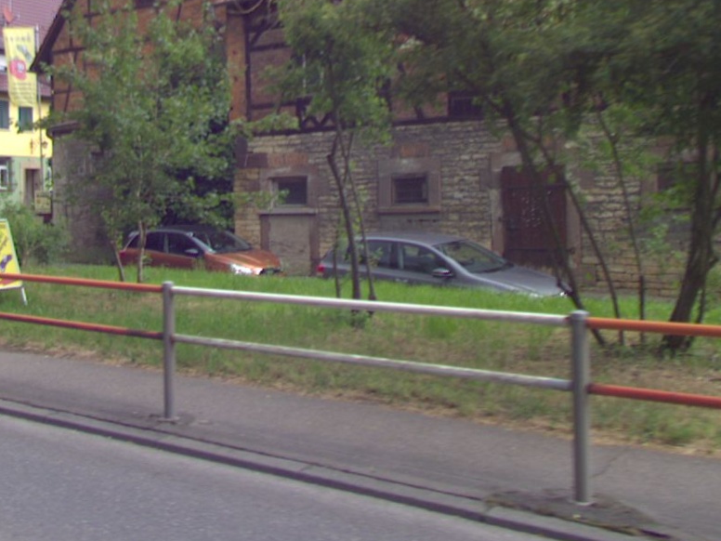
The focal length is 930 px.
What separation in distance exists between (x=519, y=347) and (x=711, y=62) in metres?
2.88

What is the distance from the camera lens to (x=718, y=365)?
7711 mm

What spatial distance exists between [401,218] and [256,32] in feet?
18.8

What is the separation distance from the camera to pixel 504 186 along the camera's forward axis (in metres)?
19.9

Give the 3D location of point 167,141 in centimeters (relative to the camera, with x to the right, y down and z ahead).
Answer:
(-223, -145, 1060)

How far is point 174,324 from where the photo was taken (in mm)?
8781

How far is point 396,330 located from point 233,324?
60.2 inches

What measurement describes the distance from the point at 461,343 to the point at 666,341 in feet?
5.16

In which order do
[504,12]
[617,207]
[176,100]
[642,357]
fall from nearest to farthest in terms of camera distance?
[504,12]
[642,357]
[176,100]
[617,207]

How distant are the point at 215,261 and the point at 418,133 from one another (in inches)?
231

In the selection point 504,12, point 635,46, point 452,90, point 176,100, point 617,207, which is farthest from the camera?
point 617,207

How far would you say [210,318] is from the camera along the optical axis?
9.31 m

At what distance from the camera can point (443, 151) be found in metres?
20.5

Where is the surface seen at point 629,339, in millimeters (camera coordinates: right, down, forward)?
(2195, 543, 8596)

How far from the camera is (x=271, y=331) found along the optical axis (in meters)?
8.62

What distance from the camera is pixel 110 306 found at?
10.7m

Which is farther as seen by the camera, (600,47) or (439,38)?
(439,38)

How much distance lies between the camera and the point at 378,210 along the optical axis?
69.4 ft

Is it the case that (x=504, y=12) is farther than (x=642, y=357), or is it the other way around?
(x=642, y=357)

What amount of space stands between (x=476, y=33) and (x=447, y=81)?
119 cm

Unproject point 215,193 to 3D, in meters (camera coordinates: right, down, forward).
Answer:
(-1.74, -0.89, 11.09)

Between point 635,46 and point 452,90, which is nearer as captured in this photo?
point 635,46

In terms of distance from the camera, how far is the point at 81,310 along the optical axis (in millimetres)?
10362
